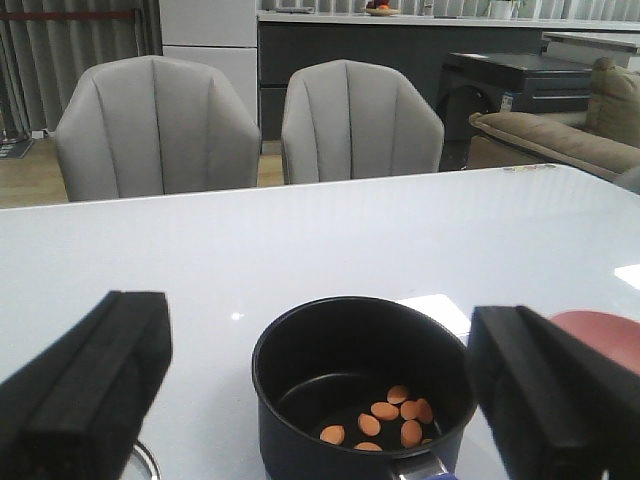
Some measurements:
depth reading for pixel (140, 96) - 127 cm.
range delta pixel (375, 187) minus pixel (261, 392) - 61 cm.
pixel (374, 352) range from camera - 46 cm.
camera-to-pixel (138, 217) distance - 78 cm.
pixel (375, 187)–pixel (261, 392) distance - 65 cm.
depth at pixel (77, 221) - 76 cm.
